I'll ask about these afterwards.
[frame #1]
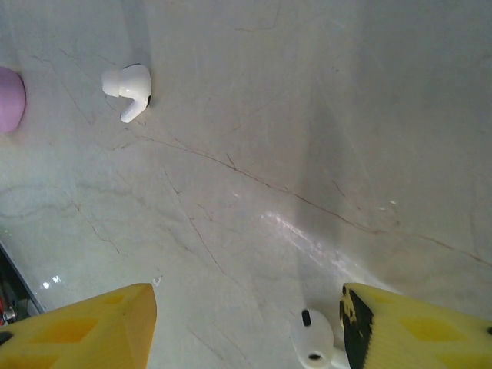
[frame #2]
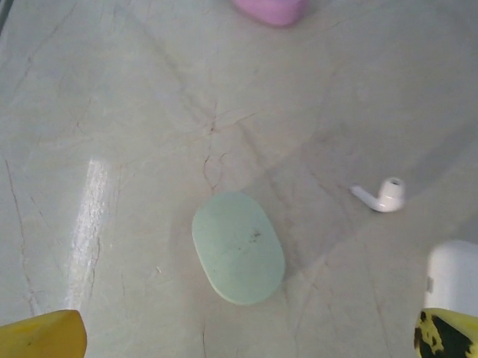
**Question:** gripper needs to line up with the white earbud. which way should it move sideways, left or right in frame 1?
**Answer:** left

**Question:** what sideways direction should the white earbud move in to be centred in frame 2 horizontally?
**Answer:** left

